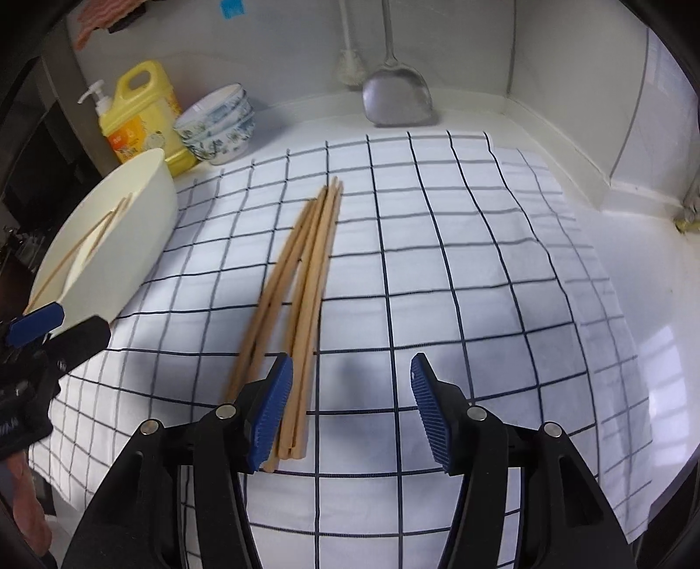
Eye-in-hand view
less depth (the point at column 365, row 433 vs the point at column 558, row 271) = point at column 365, row 433
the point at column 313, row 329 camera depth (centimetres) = 17.8
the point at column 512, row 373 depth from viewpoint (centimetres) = 14.5
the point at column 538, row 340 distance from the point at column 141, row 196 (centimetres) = 35.5
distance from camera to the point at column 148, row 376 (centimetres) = 17.3
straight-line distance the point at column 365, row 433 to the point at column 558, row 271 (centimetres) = 19.5
